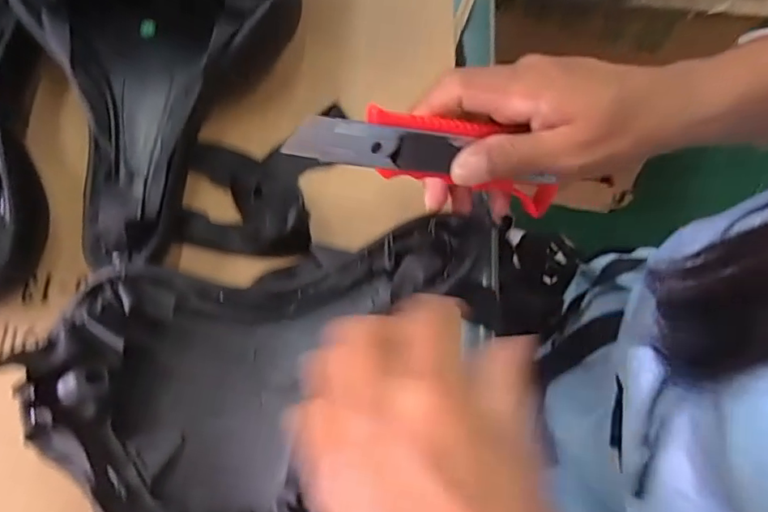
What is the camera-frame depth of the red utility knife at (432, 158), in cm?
24.9
